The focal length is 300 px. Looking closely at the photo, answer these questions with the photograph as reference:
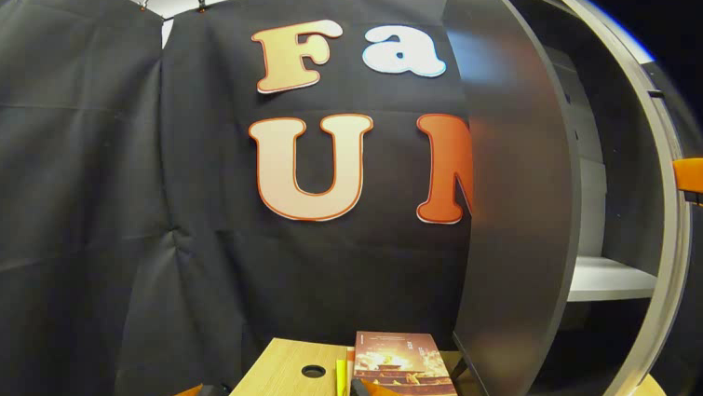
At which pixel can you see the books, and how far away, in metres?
(399, 368), 0.438 metres

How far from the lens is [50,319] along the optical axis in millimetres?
306

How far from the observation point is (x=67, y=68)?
407mm

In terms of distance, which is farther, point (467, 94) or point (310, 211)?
point (310, 211)

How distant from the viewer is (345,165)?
2.511 ft

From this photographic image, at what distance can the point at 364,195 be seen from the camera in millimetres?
759

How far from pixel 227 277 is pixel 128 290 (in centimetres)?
31.6

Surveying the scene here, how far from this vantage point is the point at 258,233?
2.600ft

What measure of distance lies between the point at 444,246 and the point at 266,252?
483mm

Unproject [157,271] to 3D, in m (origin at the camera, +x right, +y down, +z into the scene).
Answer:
(-0.497, 0.204, 0.627)

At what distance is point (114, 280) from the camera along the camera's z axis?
1.638 ft

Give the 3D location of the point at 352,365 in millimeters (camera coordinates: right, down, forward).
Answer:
(19, 357, 487)

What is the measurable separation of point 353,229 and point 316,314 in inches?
11.76

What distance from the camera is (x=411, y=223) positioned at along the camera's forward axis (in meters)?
0.738

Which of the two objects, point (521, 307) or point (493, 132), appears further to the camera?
point (493, 132)

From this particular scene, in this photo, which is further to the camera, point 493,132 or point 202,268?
point 202,268

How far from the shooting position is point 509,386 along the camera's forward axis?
28.0 cm

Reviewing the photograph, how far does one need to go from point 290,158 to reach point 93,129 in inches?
20.27
